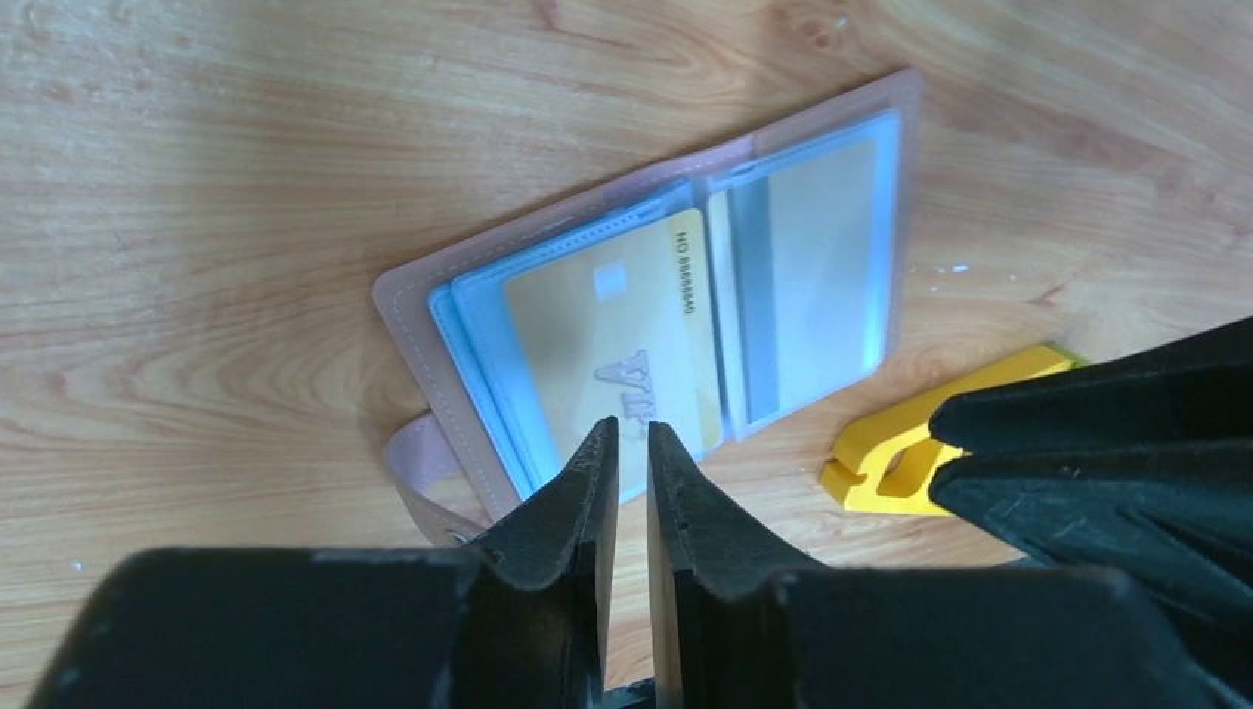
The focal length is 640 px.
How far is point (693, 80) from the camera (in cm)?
15.4
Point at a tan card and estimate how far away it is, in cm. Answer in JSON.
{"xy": [610, 313], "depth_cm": 16.6}
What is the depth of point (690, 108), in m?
0.16
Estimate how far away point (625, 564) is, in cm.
24.2
